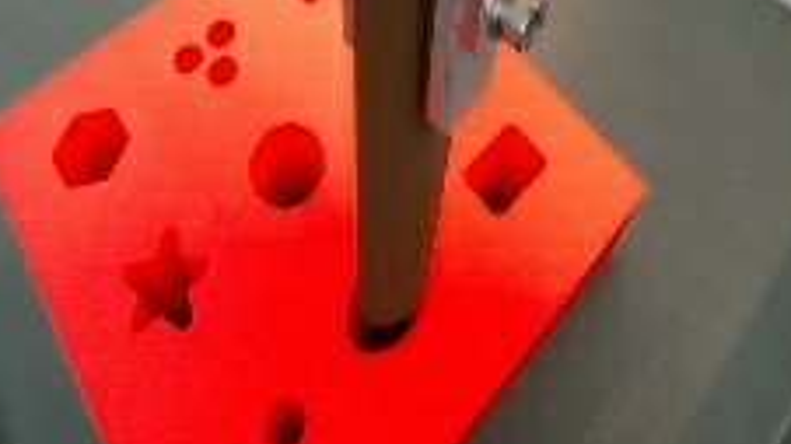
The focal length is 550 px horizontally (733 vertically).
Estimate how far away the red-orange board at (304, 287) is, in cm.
23.6
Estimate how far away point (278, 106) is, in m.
0.269
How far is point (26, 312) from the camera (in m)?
0.278
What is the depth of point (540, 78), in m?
0.277
